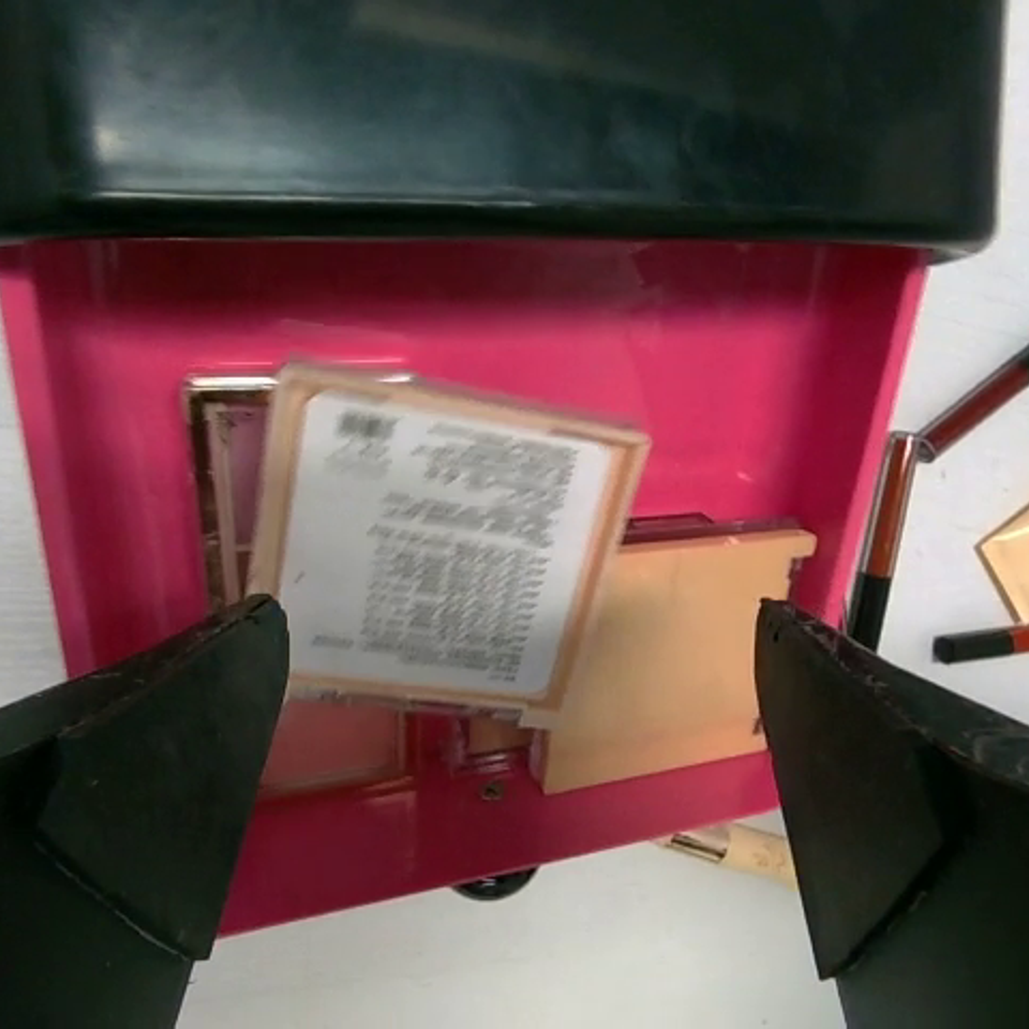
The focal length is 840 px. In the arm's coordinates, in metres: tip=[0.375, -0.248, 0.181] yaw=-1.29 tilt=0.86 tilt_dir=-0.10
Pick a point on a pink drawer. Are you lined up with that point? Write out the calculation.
Pink drawer: pixel (779, 344)
Going straight down, the gripper lands at: (468, 589)
Offset right in the image: about 0.079 m
Offset up in the image: about 0.053 m
Image right, in the arm's axes = (cos(yaw), sin(yaw)) = (cos(-1.29), sin(-1.29)) = (0.277, -0.961)
Image up, in the arm's axes = (-sin(yaw), cos(yaw)) = (0.961, 0.277)
Move = offset right * image right + offset up * image up = 0.079 * (0.277, -0.961) + 0.053 * (0.961, 0.277) = (0.073, -0.061) m
Target = tip + move = (0.375, -0.248) + (0.073, -0.061) = (0.448, -0.309) m
Distance to move = sqrt(0.073^2 + (-0.061)^2) = 0.095 m
Lined up (within 0.02 m)? 0.095 >= 0.02, so no
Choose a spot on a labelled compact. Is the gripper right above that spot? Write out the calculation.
Labelled compact: pixel (446, 547)
Going straight down, the gripper lands at: (468, 589)
Offset right in the image: about -0.006 m
Offset up in the image: about 0.009 m
Image right, in the arm's axes = (cos(yaw), sin(yaw)) = (cos(-1.29), sin(-1.29)) = (0.277, -0.961)
Image up, in the arm's axes = (-sin(yaw), cos(yaw)) = (0.961, 0.277)
Move = offset right * image right + offset up * image up = -0.006 * (0.277, -0.961) + 0.009 * (0.961, 0.277) = (0.007, 0.008) m
Target = tip + move = (0.375, -0.248) + (0.007, 0.008) = (0.382, -0.240) m
Distance to move = sqrt(0.007^2 + 0.008^2) = 0.011 m
Lined up (within 0.02 m)? 0.011 < 0.02, so yes
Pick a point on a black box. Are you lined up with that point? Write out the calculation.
Black box: pixel (436, 108)
Going straight down, the gripper lands at: (468, 589)
Offset right in the image: about -0.019 m
Offset up in the image: about 0.077 m
Image right, in the arm's axes = (cos(yaw), sin(yaw)) = (cos(-1.29), sin(-1.29)) = (0.277, -0.961)
Image up, in the arm's axes = (-sin(yaw), cos(yaw)) = (0.961, 0.277)
Move = offset right * image right + offset up * image up = -0.019 * (0.277, -0.961) + 0.077 * (0.961, 0.277) = (0.069, 0.040) m
Target = tip + move = (0.375, -0.248) + (0.069, 0.040) = (0.444, -0.208) m
Distance to move = sqrt(0.069^2 + 0.040^2) = 0.080 m
Lined up (within 0.02 m)? 0.080 >= 0.02, so no
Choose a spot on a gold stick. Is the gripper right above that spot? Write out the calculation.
Gold stick: pixel (747, 854)
Going straight down, the gripper lands at: (468, 589)
Offset right in the image: about 0.168 m
Offset up in the image: about -0.156 m
Image right, in the arm's axes = (cos(yaw), sin(yaw)) = (cos(-1.29), sin(-1.29)) = (0.277, -0.961)
Image up, in the arm's axes = (-sin(yaw), cos(yaw)) = (0.961, 0.277)
Move = offset right * image right + offset up * image up = 0.168 * (0.277, -0.961) + (-0.156) * (0.961, 0.277) = (-0.103, -0.205) m
Target = tip + move = (0.375, -0.248) + (-0.103, -0.205) = (0.272, -0.453) m
Distance to move = sqrt((-0.103)^2 + (-0.205)^2) = 0.229 m
Lined up (within 0.02 m)? 0.229 >= 0.02, so no
